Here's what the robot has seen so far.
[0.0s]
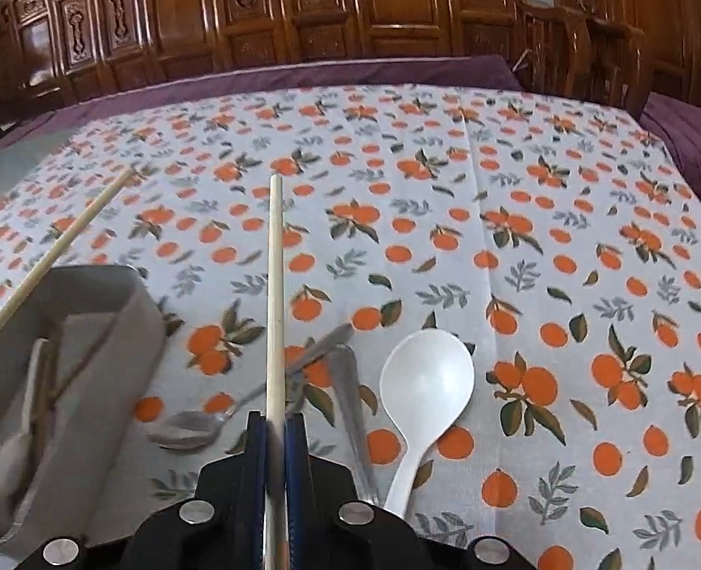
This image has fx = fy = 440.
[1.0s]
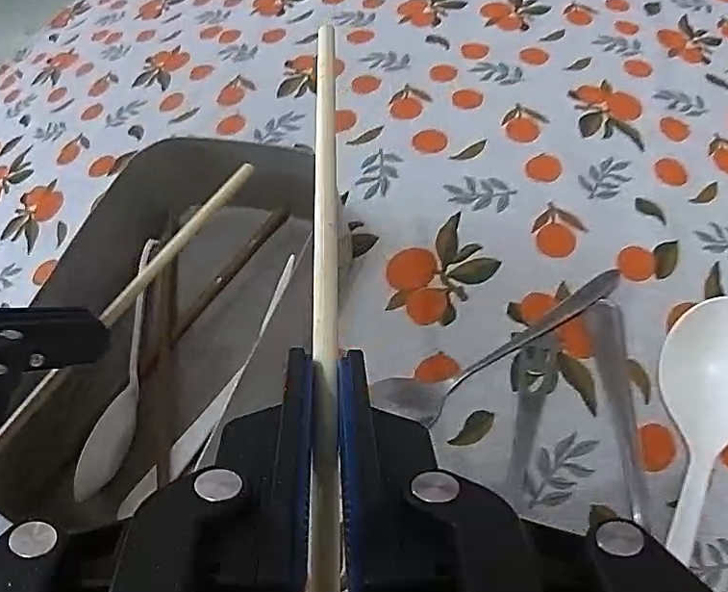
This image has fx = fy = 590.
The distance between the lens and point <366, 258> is 303 mm.
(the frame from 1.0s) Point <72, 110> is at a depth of 434 mm.
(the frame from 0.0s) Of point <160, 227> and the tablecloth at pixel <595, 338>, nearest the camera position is the tablecloth at pixel <595, 338>.
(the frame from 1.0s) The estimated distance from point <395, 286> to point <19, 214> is 279 mm.
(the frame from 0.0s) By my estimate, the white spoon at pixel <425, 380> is 237 mm from the camera.
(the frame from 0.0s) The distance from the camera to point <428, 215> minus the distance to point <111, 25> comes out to -817 mm.
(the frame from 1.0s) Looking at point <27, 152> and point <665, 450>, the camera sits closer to point <665, 450>.
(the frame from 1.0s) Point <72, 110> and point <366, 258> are 307 mm apart.
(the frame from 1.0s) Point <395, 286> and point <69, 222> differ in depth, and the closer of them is point <395, 286>.
